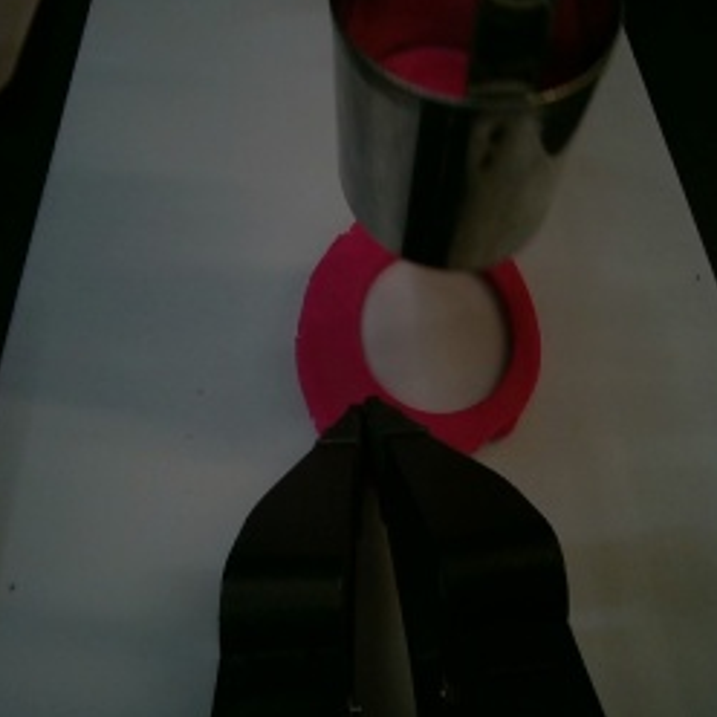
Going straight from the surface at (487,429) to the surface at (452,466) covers 4 cm.
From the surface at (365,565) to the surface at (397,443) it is 3 cm.
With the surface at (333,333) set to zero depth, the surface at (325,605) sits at -8 cm.
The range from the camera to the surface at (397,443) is 11 cm.
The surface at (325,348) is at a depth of 15 cm.
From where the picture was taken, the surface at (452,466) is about 10 cm away.
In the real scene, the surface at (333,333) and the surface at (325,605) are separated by 9 cm, point to point.
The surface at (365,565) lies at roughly 13 cm from the camera.
